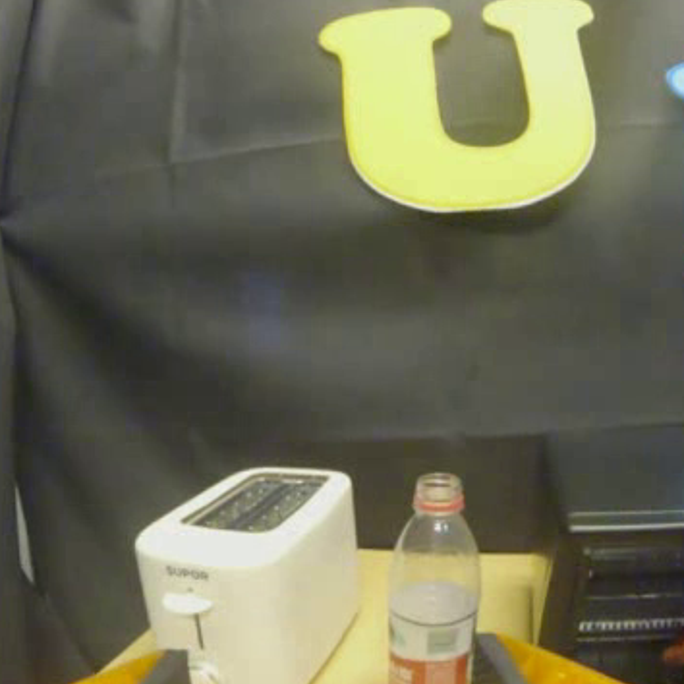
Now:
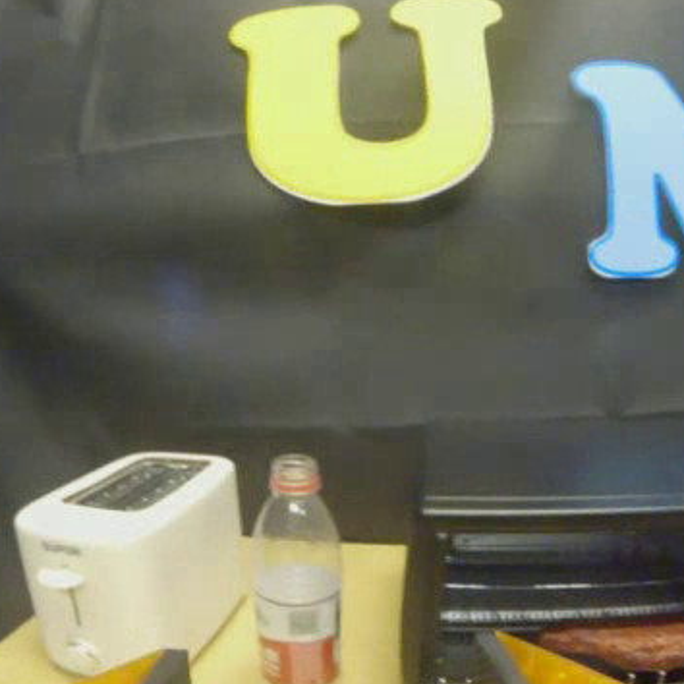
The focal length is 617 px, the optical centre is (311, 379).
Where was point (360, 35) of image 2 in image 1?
[453, 38]
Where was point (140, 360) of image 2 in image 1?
[245, 372]
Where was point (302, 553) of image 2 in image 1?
[436, 570]
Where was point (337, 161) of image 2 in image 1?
[441, 167]
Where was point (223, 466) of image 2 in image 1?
[340, 481]
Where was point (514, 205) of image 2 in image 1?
[619, 209]
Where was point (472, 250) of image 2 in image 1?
[580, 255]
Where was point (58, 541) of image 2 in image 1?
[184, 566]
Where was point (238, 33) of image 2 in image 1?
[328, 37]
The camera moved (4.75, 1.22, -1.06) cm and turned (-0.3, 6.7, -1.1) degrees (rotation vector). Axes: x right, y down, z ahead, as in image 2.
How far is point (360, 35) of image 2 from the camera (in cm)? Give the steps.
In image 1: (453, 38)
Lens distortion: too large to triangulate
Depth by eye ≈ 69.8 cm
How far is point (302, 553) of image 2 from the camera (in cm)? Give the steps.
In image 1: (436, 570)
Lens distortion: too large to triangulate
Depth by eye ≈ 40.4 cm
